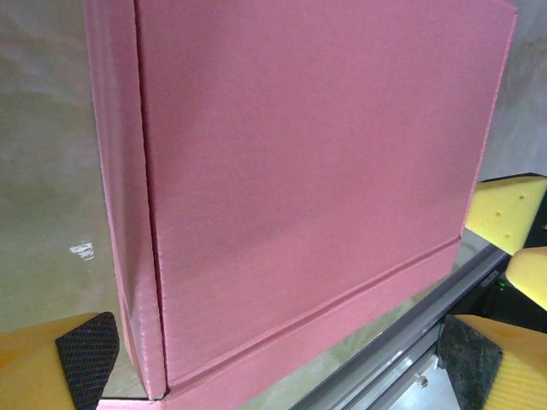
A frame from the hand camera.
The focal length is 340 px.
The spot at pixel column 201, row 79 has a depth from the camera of 0.08 meters.
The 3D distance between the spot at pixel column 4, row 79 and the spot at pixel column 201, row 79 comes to 0.05 meters.
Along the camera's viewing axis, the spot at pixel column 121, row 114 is 0.07 meters out.
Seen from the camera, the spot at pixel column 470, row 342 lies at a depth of 0.08 meters.
